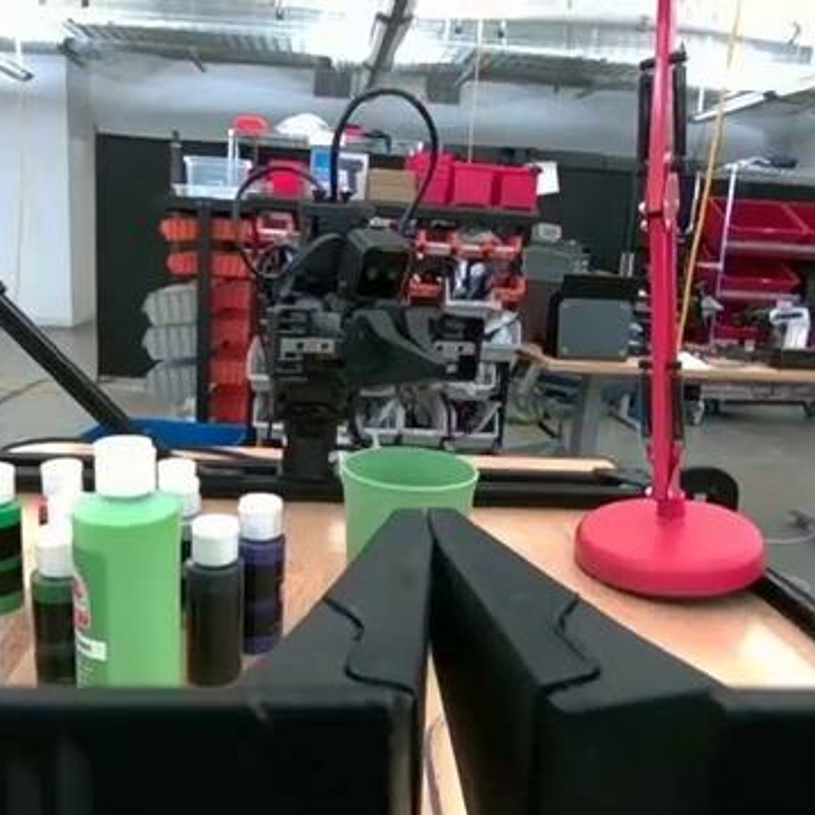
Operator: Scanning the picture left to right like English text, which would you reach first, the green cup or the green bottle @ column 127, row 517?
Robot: The green bottle
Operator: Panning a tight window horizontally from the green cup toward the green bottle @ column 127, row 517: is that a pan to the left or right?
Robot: Left
